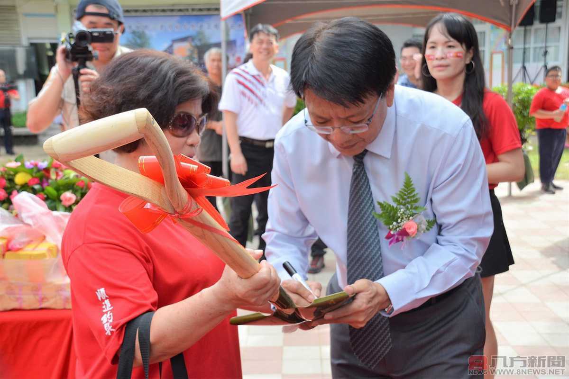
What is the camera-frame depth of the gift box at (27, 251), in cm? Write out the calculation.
Opposite edges: (4, 254), (57, 248)
Physical size across the view ≈ 20.1 cm
Size in the image = √((57 − 4)² + (254 − 248)²) = 53 px
Focal length ≈ 560 px
Depth = focal length × physical size / size in the image = 560 × 20.1 / 53 = 212.4 cm
